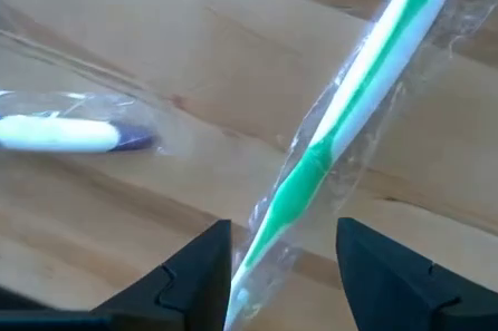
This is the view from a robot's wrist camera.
Prompt: Figure out whether the purple brush near (48, 134) lies left or right of the hand.
Response: left

Prompt: What's the remaining forward stroke to the purple brush near (48, 134)? Roughly is fine. Don't use digits.
Response: four centimetres

Prompt: Using the camera on my hand, how far up or down is the purple brush near (48, 134) from where I point? Roughly is fine. Don't use digits.
Response: up: two centimetres

